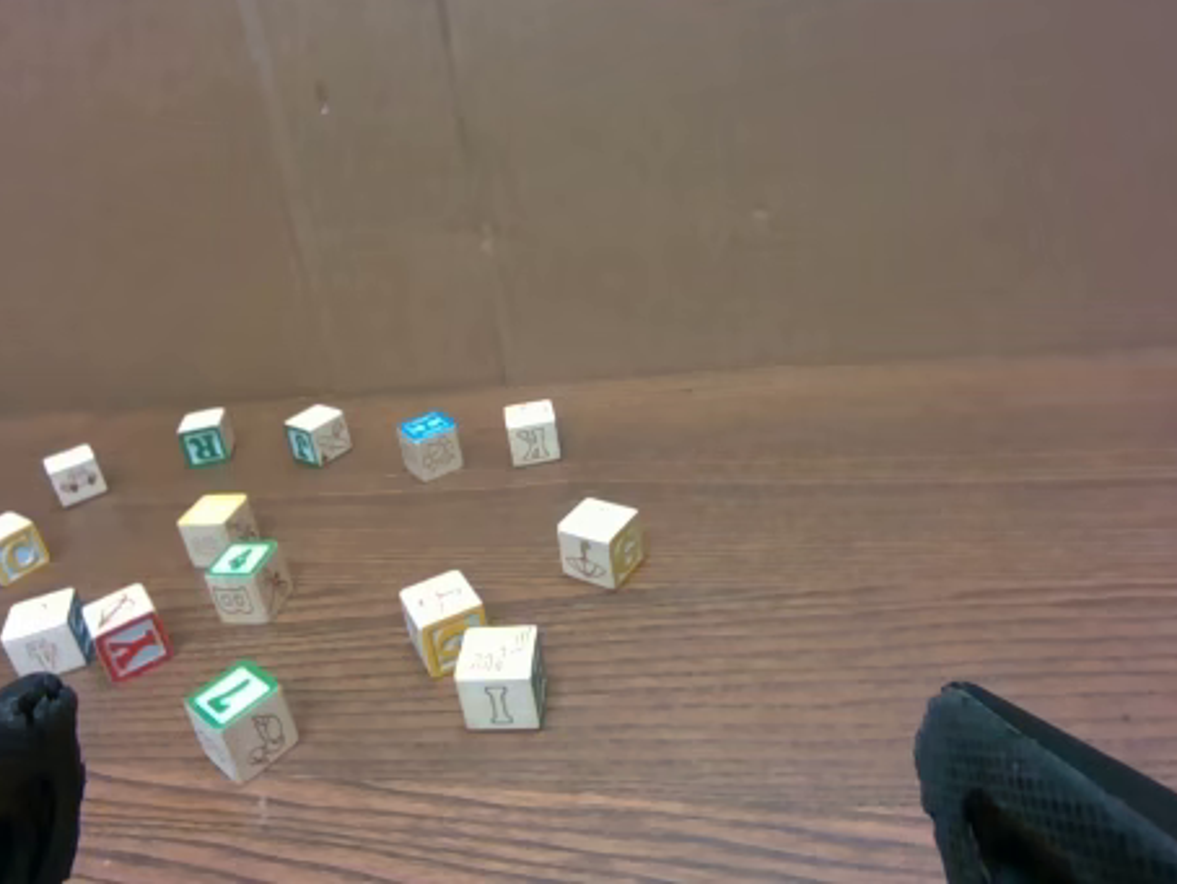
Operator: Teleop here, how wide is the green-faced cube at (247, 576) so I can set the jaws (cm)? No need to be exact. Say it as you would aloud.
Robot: four centimetres
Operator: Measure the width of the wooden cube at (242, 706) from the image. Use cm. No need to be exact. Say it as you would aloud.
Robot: four centimetres
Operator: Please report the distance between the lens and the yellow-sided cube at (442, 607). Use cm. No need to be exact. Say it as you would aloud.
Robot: thirty-seven centimetres
